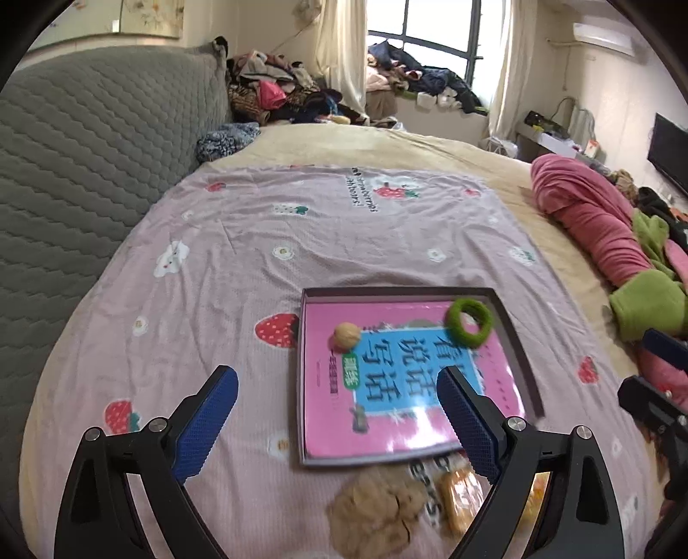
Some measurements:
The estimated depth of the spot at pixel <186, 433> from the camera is 6.5 cm.
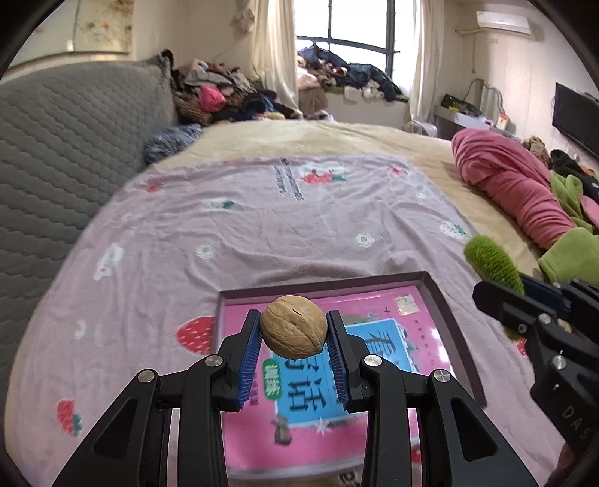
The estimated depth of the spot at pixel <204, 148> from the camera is 85.7 cm.
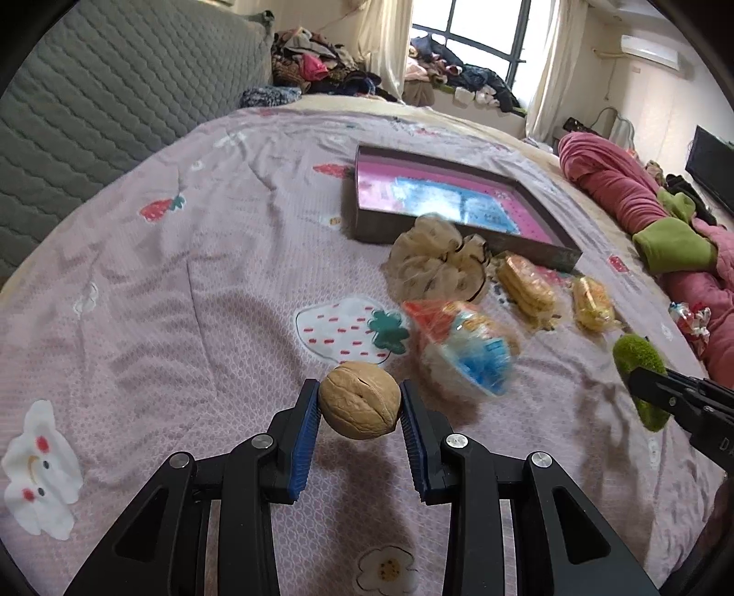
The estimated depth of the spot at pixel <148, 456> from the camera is 10.5 cm.
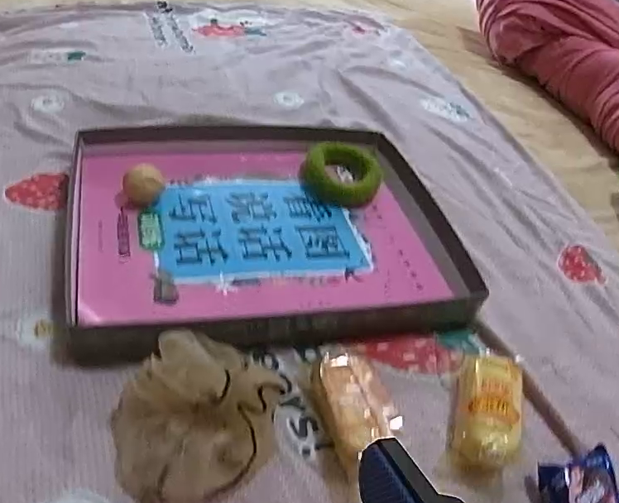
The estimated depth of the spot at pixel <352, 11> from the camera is 100.0 cm.
